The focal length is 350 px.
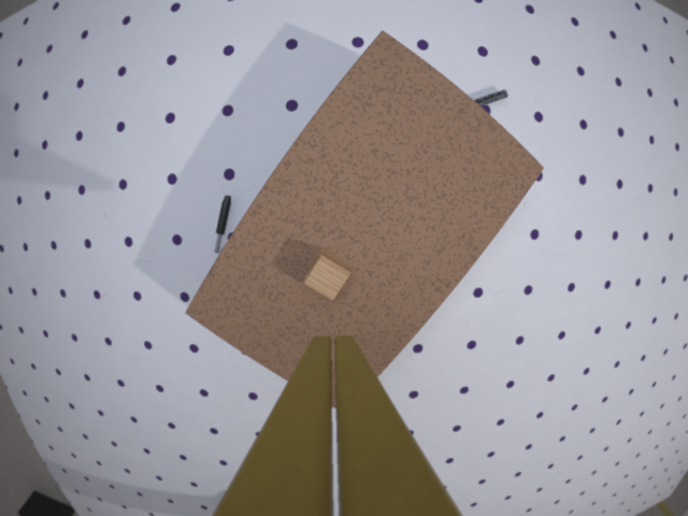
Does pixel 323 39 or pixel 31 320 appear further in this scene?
pixel 31 320

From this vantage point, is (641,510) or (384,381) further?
(641,510)

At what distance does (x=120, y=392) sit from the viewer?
0.342 m

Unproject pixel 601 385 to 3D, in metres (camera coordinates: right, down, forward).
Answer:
(0.331, 0.164, 0.350)

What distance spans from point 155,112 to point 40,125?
0.522ft

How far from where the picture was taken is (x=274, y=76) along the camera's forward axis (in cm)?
26.4

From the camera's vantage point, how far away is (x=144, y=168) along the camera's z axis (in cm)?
28.0

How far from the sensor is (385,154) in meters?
0.214

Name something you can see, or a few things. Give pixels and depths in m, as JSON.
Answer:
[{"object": "cube", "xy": [327, 274], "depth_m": 0.210}, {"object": "box", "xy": [374, 208], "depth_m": 0.222}, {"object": "bolt", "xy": [491, 98], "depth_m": 0.259}, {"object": "plug", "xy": [223, 220], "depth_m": 0.286}]

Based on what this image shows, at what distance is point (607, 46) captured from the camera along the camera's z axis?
25.0cm

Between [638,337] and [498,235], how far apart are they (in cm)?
26.7

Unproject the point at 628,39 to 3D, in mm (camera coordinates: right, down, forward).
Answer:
(313, -241, 246)

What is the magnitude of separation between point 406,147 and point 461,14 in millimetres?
164

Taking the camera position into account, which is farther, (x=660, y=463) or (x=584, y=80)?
(x=660, y=463)

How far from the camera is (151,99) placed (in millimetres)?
265

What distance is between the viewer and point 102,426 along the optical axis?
1.173ft

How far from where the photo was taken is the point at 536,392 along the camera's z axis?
1.137ft

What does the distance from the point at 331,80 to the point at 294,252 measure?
149 millimetres
